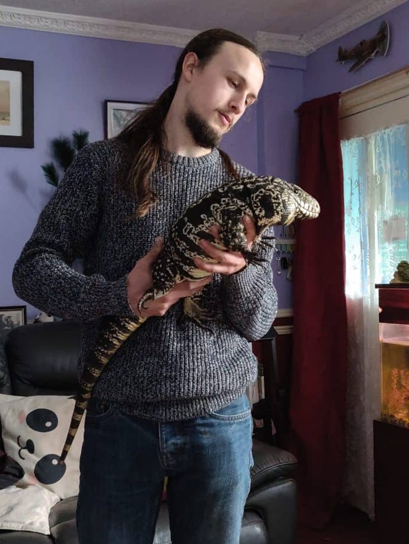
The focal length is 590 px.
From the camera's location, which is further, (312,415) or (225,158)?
(312,415)

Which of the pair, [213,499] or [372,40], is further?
[372,40]

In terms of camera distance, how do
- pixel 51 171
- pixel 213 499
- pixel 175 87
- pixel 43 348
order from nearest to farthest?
pixel 213 499, pixel 175 87, pixel 43 348, pixel 51 171

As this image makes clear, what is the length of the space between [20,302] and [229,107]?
2545mm

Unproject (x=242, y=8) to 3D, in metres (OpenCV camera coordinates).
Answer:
(0.21, -1.50, 3.34)

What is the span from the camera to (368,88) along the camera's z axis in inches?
128

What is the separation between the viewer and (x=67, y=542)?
2044 mm

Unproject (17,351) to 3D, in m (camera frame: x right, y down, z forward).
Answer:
(-0.88, 0.37, 2.76)

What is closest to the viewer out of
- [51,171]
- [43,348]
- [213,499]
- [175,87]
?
[213,499]

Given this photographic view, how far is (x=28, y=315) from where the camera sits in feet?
11.1

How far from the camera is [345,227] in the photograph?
11.4ft

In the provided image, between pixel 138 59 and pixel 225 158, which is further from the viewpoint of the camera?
pixel 138 59

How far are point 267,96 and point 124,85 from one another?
921 millimetres

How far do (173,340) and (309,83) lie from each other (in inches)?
125

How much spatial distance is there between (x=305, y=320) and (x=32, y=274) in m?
2.68

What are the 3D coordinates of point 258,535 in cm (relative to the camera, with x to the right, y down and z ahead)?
(21, 105, 235)

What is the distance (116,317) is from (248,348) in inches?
10.9

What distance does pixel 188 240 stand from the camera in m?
1.02

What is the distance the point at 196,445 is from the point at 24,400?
5.85ft

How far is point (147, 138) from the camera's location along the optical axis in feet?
3.88

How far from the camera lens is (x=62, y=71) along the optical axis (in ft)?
11.5

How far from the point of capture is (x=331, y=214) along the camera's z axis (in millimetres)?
3492

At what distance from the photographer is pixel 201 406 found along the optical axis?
1051 mm
